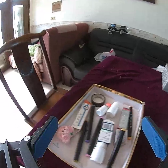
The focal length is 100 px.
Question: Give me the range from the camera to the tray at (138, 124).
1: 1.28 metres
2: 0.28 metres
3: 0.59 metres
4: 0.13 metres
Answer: 2: 0.28 metres

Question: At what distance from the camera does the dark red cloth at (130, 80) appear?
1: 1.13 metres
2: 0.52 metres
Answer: 2: 0.52 metres

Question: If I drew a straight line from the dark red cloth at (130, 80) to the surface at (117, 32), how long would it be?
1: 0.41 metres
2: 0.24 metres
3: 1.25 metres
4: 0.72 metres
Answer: 3: 1.25 metres

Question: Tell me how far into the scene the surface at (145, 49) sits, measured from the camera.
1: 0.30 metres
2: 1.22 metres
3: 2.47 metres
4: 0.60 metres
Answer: 2: 1.22 metres

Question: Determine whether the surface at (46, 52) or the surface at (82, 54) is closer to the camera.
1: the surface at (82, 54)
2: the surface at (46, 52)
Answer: 2: the surface at (46, 52)

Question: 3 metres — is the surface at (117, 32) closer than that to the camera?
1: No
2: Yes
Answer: 2: Yes

